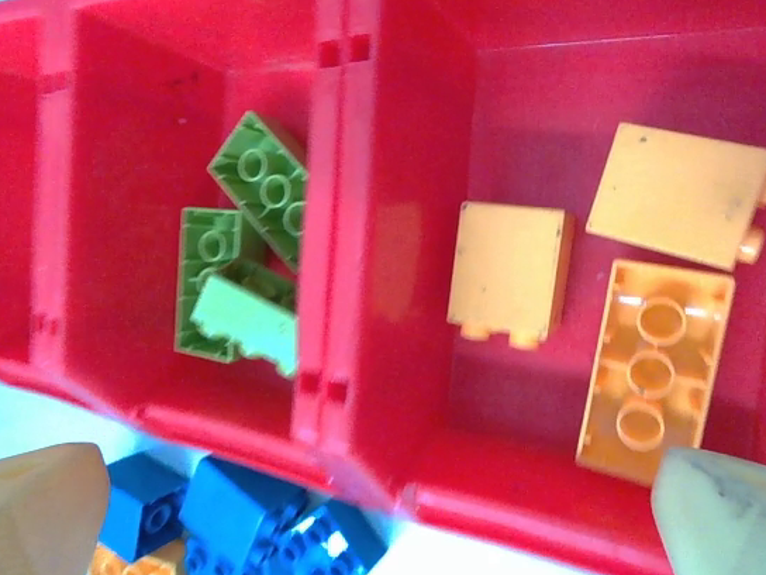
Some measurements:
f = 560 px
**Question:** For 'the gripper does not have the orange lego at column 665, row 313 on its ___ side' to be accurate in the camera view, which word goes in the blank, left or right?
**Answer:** Left

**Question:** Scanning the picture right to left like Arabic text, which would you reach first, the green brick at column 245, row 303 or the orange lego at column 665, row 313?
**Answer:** The orange lego

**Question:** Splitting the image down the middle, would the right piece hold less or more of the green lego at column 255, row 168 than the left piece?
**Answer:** Less

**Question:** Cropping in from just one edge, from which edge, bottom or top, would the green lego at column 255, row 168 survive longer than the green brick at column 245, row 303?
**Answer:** Bottom

